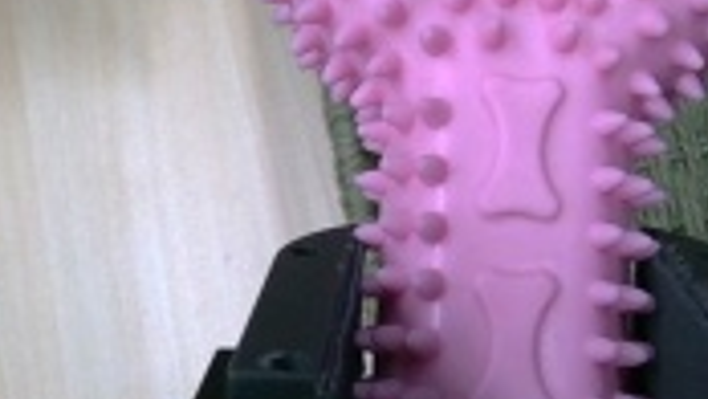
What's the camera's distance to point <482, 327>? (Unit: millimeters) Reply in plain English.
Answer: It's about 73 millimetres away.
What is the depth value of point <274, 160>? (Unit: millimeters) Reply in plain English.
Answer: Close to 305 millimetres.
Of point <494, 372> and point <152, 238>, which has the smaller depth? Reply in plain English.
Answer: point <494, 372>
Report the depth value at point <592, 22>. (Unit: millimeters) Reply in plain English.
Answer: Around 75 millimetres.
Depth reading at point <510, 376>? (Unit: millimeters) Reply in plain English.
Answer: It's about 72 millimetres away.
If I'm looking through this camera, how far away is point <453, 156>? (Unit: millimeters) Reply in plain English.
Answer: Roughly 75 millimetres from the viewpoint.
